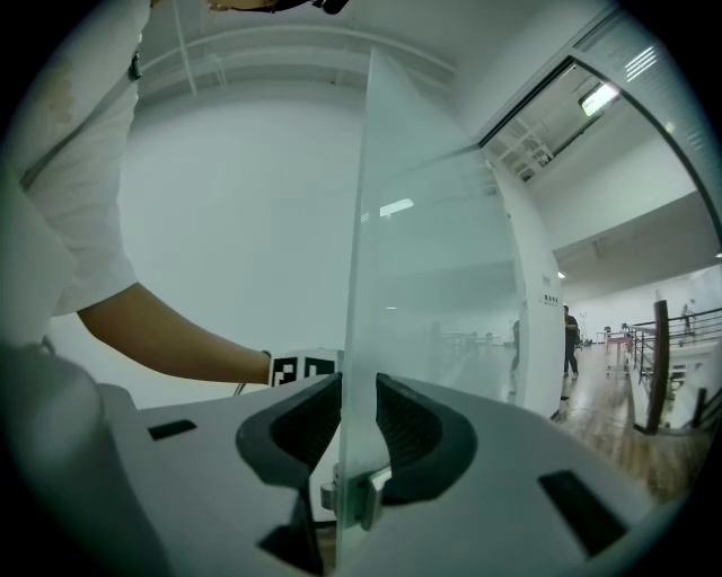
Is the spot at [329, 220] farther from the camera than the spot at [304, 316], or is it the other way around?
the spot at [329, 220]
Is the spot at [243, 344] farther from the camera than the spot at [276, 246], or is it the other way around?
the spot at [276, 246]
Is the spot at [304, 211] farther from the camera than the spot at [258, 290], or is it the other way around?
the spot at [304, 211]
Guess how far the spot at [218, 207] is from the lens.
62.4 cm
